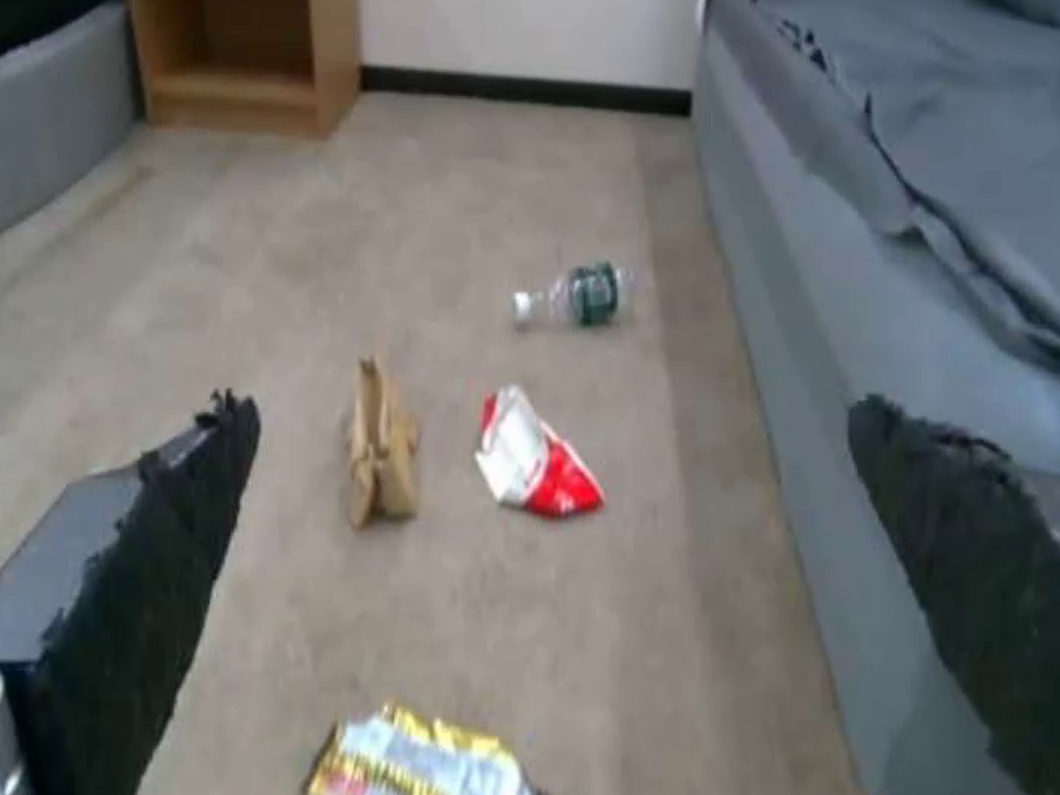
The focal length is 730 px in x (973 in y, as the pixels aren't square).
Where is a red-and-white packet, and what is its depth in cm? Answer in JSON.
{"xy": [534, 471], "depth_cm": 78.0}
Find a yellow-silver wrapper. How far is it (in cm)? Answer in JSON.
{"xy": [440, 786], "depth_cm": 55.3}
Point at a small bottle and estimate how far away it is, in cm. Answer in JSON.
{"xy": [589, 294], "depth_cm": 103.4}
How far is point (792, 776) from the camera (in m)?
0.58
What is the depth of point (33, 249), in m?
1.17
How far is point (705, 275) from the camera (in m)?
1.20
